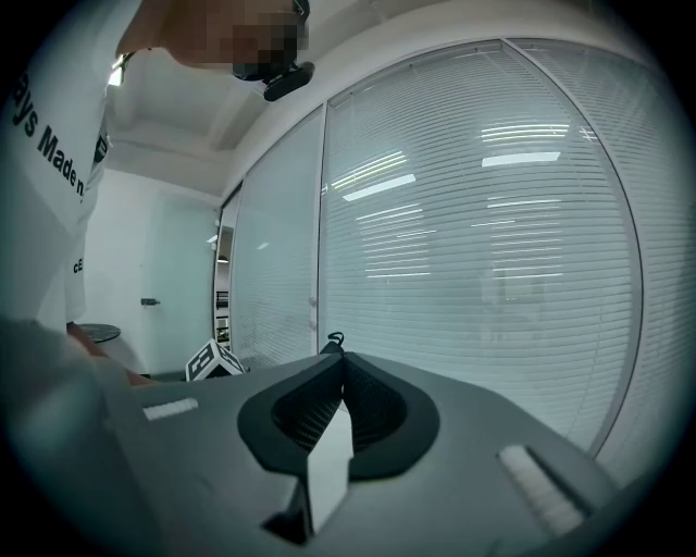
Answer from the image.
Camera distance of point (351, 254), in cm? 67.9 cm.
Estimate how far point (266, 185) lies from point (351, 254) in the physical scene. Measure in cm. 109.3 cm.
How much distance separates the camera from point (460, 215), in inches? 16.9 in.
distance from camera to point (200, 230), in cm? 202.6 cm.
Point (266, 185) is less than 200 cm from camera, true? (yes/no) Yes.
